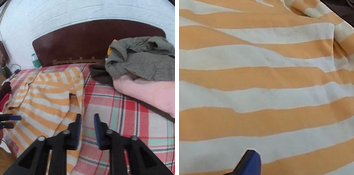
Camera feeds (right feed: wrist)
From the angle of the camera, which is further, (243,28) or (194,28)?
(243,28)

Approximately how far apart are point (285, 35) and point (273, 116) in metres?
0.118

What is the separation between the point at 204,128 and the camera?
151mm

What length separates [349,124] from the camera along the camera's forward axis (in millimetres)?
225

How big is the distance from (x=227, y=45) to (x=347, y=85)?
17.0 centimetres

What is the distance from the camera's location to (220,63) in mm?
193

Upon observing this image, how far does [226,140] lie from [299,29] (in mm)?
181

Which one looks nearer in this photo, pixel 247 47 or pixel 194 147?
pixel 194 147

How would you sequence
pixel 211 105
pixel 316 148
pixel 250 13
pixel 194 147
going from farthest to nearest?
1. pixel 250 13
2. pixel 316 148
3. pixel 211 105
4. pixel 194 147

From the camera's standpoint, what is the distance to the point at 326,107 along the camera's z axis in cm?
22.6

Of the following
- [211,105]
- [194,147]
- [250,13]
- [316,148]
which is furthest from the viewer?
[250,13]

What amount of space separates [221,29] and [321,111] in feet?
0.469

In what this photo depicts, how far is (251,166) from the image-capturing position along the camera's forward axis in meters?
0.105

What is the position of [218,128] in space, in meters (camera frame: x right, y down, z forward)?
(-0.038, 0.030, 0.156)

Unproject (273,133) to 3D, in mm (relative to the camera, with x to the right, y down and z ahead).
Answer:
(5, 40, 177)

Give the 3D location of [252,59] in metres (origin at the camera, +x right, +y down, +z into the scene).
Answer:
(-0.015, -0.029, 0.214)

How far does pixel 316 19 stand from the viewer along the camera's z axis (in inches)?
10.91

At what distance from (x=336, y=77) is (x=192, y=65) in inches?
7.19

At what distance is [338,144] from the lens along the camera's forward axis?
0.655 ft

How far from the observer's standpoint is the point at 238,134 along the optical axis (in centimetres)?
16.1

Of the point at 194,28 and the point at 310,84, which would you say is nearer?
the point at 194,28

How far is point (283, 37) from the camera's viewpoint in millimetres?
258
